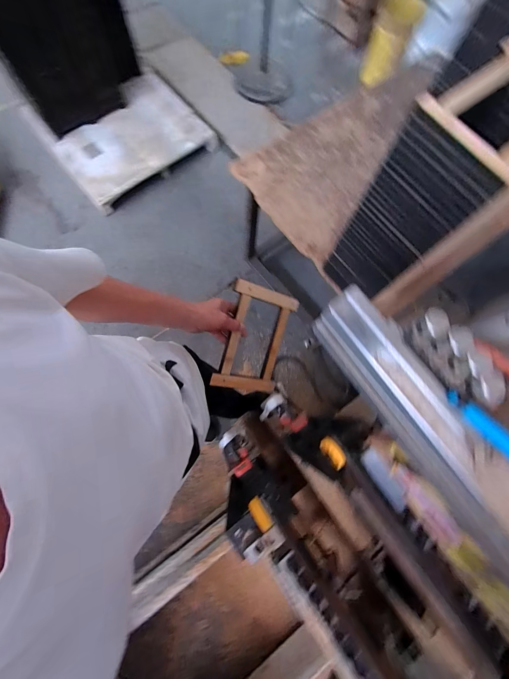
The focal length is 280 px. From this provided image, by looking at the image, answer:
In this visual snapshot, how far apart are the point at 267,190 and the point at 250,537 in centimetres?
100.5

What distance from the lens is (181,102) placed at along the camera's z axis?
6.631ft

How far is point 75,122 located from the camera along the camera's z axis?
202.4cm

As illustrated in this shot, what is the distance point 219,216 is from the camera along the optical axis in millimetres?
1760

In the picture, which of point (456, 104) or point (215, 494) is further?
point (215, 494)

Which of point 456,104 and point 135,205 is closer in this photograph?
point 456,104

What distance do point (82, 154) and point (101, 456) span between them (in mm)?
2344

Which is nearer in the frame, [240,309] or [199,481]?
[240,309]

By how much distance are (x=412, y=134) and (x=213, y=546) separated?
4.290 ft

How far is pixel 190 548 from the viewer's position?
1.036 meters

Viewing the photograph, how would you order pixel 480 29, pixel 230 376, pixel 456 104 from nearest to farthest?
pixel 456 104, pixel 230 376, pixel 480 29

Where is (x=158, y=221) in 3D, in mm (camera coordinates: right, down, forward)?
(-632, -775, 1815)

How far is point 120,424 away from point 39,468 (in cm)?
8.1

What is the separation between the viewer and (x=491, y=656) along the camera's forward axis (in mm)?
476

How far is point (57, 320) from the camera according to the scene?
23.8 centimetres

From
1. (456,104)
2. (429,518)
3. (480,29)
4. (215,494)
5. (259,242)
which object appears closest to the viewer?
(429,518)

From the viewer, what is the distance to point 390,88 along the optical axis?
117.8 cm

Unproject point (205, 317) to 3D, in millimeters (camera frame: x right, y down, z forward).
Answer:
(-94, -42, 534)

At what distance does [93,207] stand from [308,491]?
2129 millimetres

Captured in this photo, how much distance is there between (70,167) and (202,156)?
36.09 inches

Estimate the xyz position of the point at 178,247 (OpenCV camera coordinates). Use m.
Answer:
(-0.484, -0.585, 1.771)

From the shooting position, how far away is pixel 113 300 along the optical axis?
1.504ft

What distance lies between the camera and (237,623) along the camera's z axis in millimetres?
1213
